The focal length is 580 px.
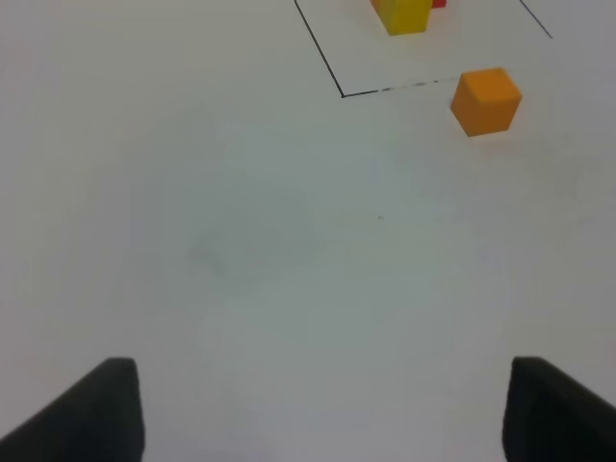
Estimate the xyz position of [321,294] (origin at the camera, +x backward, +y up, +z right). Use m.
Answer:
(-0.408, -0.042, 0.006)

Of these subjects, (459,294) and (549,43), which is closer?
(459,294)

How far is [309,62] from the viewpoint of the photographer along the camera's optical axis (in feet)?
1.88

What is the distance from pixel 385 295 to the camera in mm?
410

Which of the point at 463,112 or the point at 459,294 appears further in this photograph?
the point at 463,112

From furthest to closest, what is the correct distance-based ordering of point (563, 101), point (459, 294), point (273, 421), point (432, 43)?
point (432, 43)
point (563, 101)
point (459, 294)
point (273, 421)

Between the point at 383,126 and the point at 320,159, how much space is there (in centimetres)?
7.1

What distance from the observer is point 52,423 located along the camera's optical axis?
0.10 meters

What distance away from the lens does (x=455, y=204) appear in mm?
467

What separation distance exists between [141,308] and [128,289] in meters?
0.02

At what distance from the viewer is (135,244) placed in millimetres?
426

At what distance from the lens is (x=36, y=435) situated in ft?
0.31

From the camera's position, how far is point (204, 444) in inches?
13.40

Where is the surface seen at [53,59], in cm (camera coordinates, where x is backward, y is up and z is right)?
(-55.3, 16.5, -24.4)

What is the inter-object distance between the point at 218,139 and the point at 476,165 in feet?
0.73

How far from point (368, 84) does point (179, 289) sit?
277 mm

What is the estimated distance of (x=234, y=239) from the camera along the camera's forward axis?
1.423 feet
